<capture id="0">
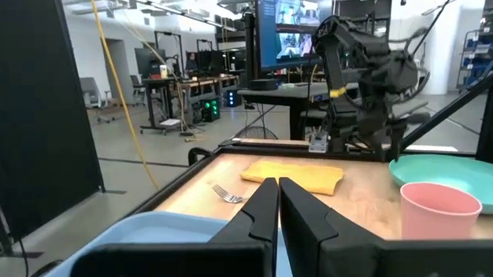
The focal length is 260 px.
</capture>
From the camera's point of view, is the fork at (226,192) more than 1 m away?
no

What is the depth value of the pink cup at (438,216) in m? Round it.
0.3 m

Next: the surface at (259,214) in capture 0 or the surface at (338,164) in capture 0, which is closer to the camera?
the surface at (259,214) in capture 0

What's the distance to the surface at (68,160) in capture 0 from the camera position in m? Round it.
2.3 m

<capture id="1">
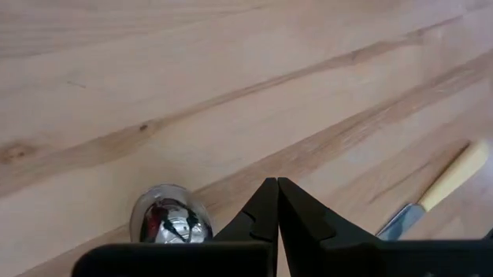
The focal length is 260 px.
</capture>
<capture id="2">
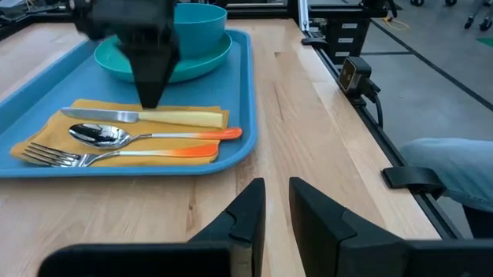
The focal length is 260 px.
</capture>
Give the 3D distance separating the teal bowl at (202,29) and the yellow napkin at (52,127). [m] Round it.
0.3 m

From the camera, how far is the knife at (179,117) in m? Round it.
0.3 m

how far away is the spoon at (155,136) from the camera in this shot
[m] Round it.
0.3 m

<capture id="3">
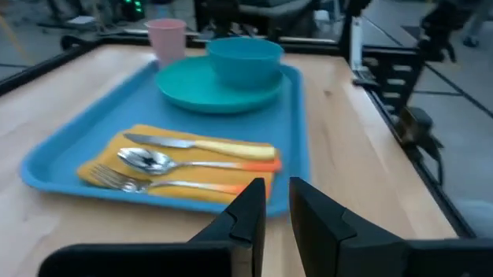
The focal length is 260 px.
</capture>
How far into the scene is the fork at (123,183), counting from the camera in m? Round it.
0.3 m

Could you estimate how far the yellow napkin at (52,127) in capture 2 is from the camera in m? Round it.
0.3 m

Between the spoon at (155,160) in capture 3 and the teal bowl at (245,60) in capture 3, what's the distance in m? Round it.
0.2 m

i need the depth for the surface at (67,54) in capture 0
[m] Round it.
2.2 m

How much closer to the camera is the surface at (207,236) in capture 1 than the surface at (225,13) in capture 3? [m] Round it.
0.6 m

